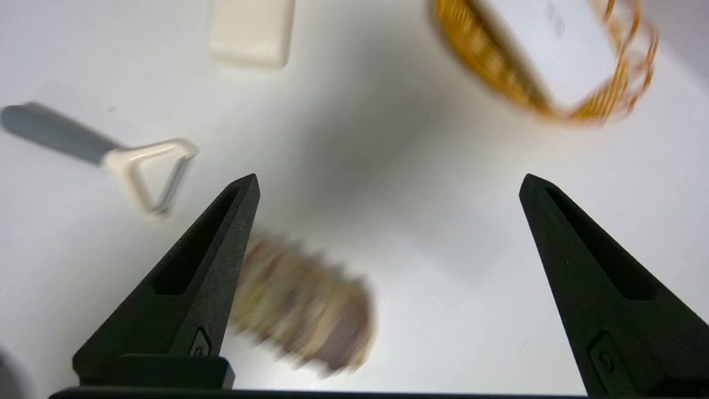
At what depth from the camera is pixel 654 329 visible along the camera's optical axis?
66 millimetres

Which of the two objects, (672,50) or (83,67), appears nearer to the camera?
(83,67)

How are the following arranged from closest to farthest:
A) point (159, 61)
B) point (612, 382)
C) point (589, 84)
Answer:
point (612, 382)
point (589, 84)
point (159, 61)

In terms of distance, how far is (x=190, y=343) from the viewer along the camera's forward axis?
0.071 m

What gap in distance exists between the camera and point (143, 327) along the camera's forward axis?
66 mm

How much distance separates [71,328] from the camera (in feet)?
0.936

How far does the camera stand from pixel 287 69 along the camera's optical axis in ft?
1.021

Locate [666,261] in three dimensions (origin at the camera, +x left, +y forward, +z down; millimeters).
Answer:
(-282, 325, 55)

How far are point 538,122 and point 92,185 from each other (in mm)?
387

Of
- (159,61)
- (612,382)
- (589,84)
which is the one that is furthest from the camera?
(159,61)

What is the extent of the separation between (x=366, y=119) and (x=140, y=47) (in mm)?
202

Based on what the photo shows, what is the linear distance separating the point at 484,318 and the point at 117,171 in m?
0.327

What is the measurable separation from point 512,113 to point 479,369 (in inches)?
8.93

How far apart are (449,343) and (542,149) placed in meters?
0.191

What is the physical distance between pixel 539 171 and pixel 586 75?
3.34 inches

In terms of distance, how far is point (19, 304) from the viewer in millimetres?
283

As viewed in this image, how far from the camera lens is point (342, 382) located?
297 mm

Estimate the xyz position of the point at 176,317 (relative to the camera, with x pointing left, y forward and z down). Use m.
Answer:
(0.035, 0.068, 0.022)

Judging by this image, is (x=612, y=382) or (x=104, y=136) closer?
(x=612, y=382)

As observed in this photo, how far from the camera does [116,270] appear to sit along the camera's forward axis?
290mm

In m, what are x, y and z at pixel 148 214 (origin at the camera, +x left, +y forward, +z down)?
(0.171, 0.293, 0.010)

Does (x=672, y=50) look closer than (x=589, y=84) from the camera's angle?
No

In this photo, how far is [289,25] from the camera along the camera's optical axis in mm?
299
